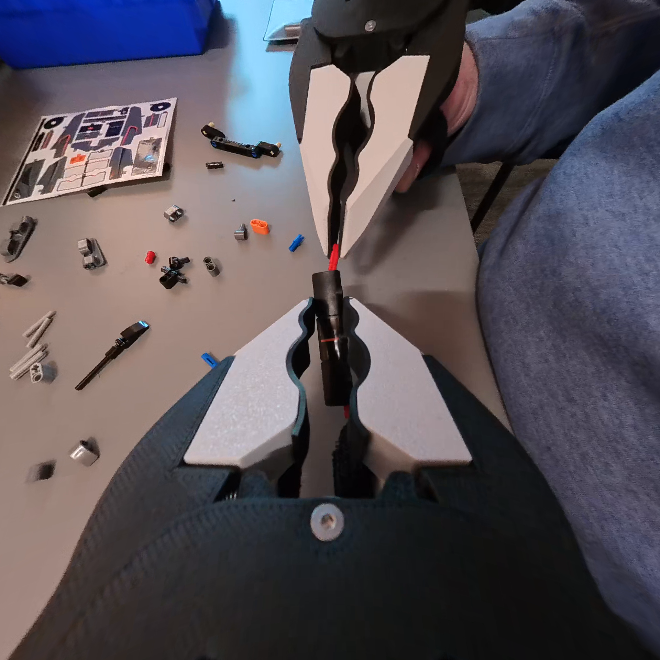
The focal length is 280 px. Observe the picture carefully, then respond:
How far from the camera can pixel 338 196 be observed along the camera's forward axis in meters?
0.154

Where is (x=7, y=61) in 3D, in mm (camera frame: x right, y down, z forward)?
(-430, -359, 369)

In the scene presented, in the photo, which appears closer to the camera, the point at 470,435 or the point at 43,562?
the point at 470,435

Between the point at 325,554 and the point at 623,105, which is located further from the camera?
the point at 623,105

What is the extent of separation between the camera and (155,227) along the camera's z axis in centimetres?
24.8

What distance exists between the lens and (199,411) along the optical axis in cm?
7.4

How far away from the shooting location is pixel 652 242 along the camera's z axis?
0.111 meters

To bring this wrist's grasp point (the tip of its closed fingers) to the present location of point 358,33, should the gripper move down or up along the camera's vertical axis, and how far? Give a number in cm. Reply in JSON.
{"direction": "up", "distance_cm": 13.6}

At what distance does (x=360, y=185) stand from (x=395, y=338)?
85 millimetres

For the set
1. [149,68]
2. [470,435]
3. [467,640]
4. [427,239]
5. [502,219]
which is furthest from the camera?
[149,68]

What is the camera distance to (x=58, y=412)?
18.2 cm

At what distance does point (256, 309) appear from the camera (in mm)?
208

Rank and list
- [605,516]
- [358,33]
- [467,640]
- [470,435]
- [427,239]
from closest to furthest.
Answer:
[467,640]
[470,435]
[605,516]
[358,33]
[427,239]

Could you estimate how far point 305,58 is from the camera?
15.5cm

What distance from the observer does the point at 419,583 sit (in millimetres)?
42

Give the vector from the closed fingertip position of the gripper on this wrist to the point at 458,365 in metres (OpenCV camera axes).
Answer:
(0.085, 0.039, 0.032)

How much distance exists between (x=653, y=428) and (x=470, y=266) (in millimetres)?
142

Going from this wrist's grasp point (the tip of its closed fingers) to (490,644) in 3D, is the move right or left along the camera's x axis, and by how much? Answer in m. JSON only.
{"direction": "right", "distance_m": 0.021}

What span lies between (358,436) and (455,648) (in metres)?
0.038

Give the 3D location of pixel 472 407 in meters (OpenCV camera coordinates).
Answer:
(0.039, 0.021, 0.076)

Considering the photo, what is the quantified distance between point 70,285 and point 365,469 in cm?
26.6

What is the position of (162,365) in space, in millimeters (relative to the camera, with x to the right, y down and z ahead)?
(-117, 25, 193)

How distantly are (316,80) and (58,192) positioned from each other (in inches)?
10.97

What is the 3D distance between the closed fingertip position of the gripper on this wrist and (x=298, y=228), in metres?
0.117

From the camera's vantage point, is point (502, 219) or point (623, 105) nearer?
point (623, 105)

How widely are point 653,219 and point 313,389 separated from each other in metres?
0.180

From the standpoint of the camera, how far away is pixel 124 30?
1.136ft
